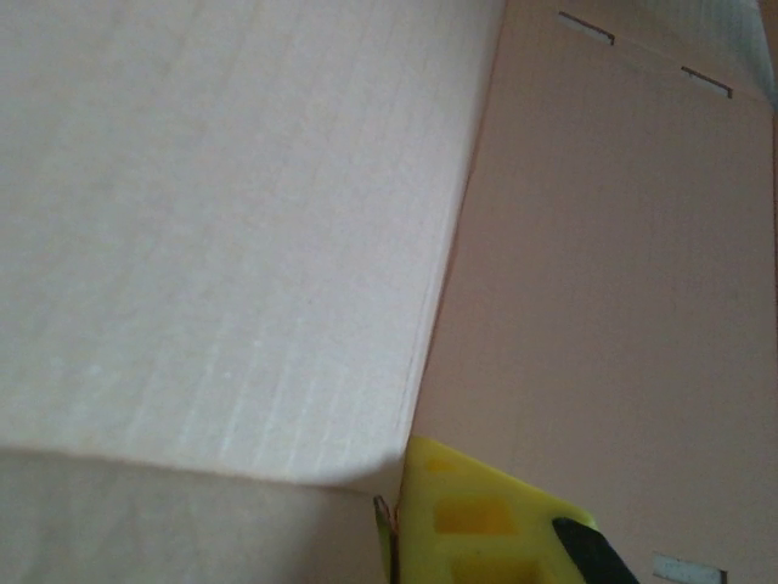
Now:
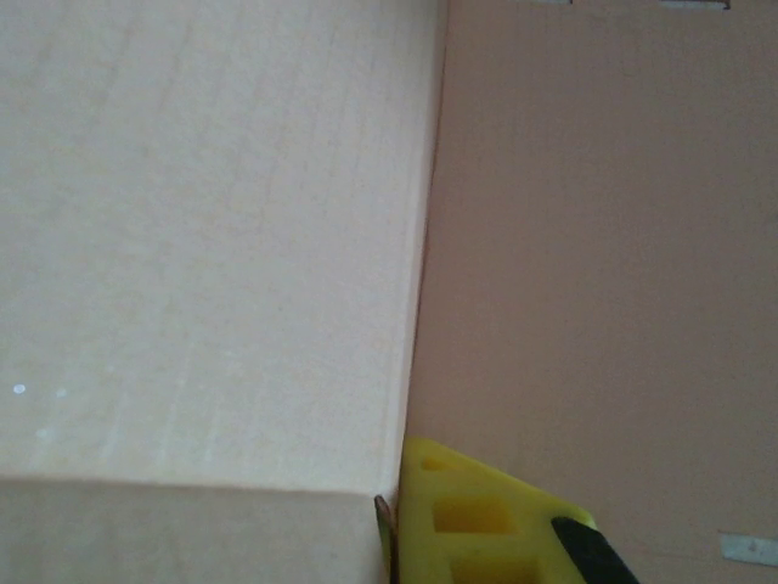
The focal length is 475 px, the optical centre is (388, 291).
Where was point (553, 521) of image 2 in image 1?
on the gripper
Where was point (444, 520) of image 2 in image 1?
on the gripper
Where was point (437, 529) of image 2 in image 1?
on the gripper
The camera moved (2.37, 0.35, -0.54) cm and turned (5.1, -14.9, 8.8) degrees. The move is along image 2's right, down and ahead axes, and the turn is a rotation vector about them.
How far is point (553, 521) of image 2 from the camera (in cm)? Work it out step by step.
In image 1: it moves with the camera, so can't triangulate
Depth by eye ≈ 6.1 cm
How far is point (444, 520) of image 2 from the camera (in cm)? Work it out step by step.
In image 1: it moves with the camera, so can't triangulate
Depth by eye ≈ 6.7 cm
